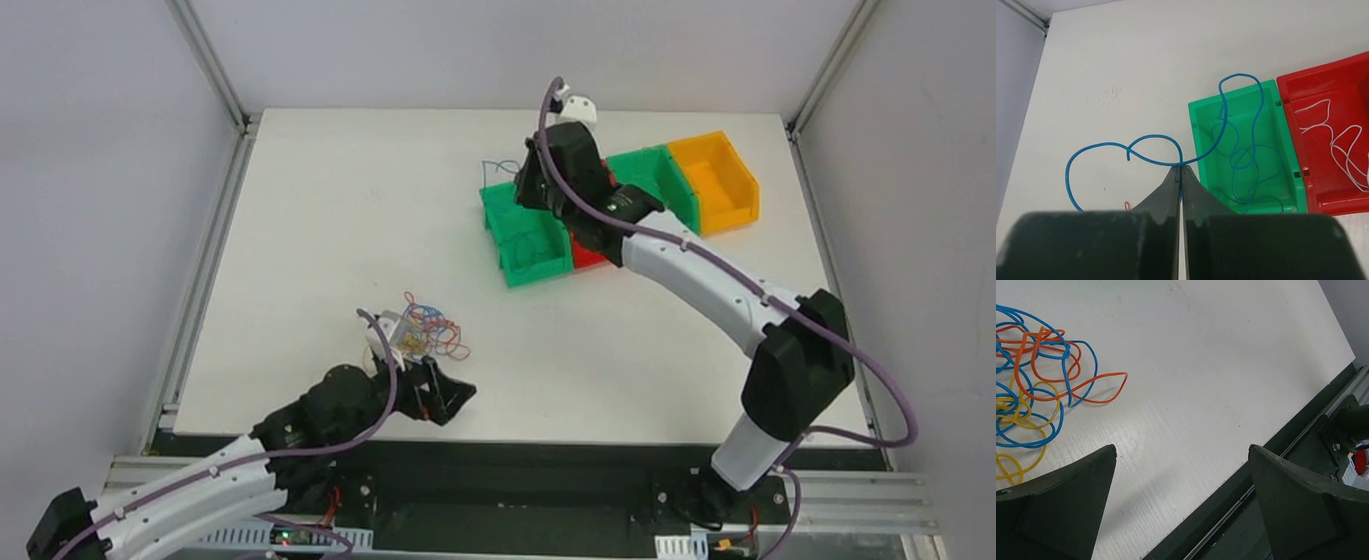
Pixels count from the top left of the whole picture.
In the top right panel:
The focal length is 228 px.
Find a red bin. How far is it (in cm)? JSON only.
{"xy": [1322, 181], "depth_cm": 31.1}
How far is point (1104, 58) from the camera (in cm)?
50.8
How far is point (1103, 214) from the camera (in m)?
0.034
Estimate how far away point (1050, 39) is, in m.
0.593
